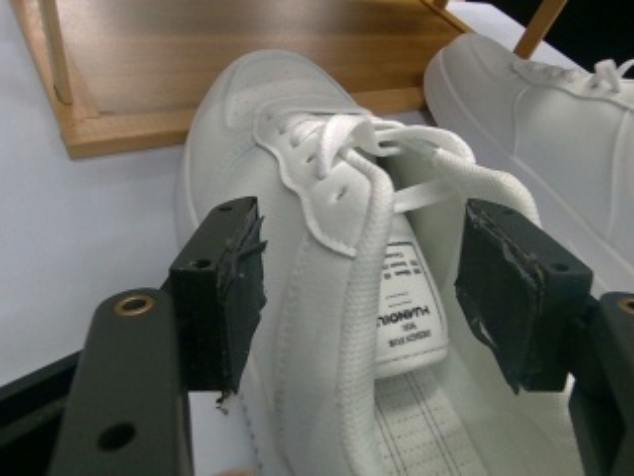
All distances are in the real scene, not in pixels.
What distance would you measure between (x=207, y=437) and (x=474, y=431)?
9.9 cm

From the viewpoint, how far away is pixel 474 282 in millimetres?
100

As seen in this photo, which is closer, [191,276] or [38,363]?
[191,276]

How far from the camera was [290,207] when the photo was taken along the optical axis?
13.1cm

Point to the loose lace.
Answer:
(424,197)

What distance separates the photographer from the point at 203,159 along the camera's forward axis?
19.1cm

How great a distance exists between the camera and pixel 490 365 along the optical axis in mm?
151

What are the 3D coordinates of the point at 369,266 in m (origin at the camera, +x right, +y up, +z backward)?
(0.013, -0.007, -0.106)

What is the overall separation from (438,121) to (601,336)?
0.993 feet

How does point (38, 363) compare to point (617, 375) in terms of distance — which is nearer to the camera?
point (617, 375)

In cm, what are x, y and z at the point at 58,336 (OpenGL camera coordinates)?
(-9.9, -3.8, -16.9)

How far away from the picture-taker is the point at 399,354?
0.466 feet

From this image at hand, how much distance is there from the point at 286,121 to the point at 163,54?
0.622 ft

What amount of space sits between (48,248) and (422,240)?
16.1 centimetres

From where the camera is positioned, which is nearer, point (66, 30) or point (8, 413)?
point (8, 413)

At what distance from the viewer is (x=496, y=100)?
0.307 metres

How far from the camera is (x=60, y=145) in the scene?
0.761 feet

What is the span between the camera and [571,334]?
7.6 centimetres
